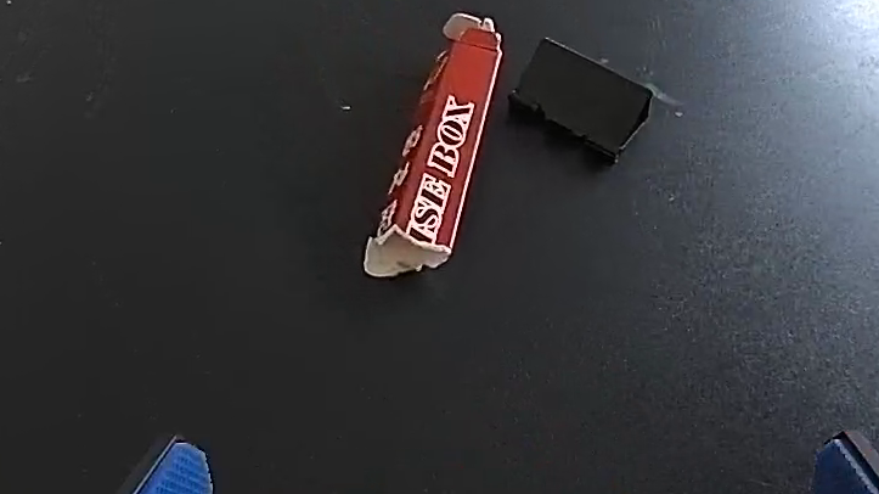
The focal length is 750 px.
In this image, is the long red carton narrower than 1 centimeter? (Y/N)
N
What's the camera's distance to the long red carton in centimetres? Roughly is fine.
21 centimeters
